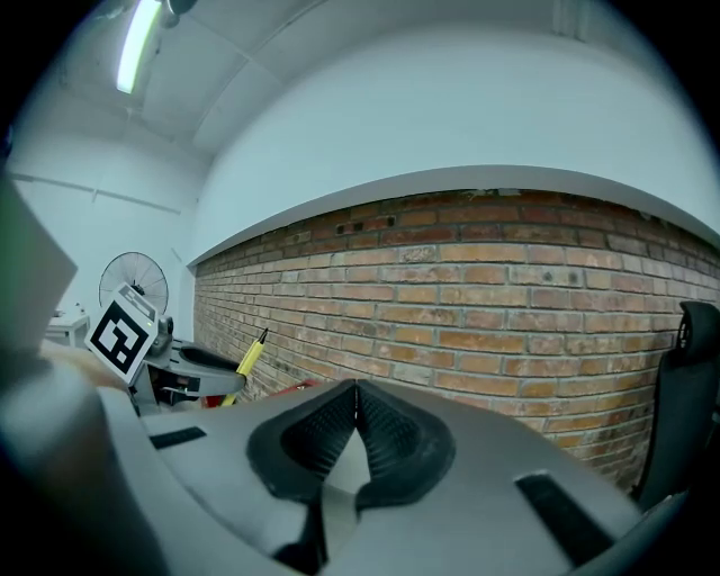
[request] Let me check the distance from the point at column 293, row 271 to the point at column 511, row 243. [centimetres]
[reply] 76.1 centimetres
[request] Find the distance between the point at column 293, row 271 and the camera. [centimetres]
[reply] 69.3 centimetres
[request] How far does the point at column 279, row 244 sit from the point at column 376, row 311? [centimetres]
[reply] 57.6 centimetres
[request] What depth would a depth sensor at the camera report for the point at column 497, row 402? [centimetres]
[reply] 32.2 centimetres
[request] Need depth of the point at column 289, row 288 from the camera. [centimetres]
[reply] 69.4 centimetres
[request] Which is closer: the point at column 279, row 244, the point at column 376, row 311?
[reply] the point at column 376, row 311
